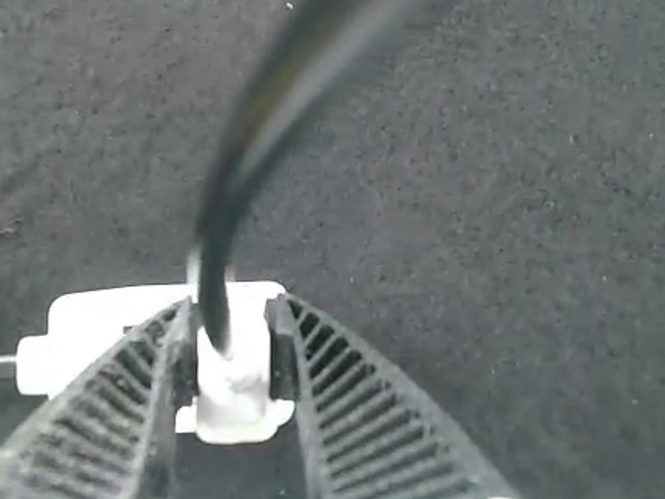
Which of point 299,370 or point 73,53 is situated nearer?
point 299,370

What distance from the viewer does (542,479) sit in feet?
0.538

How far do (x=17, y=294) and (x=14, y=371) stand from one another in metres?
0.017

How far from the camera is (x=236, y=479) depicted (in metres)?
0.155

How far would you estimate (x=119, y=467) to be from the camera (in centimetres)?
8.7

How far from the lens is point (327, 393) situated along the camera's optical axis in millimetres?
104

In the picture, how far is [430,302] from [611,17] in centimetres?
9.1

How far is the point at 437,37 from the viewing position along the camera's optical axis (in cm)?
18.1

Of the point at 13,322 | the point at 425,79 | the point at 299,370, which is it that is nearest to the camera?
the point at 299,370

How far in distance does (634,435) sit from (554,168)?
6.5 cm

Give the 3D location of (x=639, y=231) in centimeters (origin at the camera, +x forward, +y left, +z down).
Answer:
(17.8, -7.5, -0.4)

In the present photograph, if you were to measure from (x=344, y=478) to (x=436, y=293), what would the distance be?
0.084 metres

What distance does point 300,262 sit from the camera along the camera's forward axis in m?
0.165

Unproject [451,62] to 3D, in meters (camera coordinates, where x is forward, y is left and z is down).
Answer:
(0.180, -0.030, -0.048)

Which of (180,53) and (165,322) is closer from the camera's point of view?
(165,322)

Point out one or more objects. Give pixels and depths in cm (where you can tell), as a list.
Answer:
- thick cord [308,65]
- small white plug [230,402]: 12.3 cm
- flat white socket block [100,321]: 13.6 cm

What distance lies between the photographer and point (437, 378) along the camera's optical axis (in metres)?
0.165

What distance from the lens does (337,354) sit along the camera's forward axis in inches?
4.60
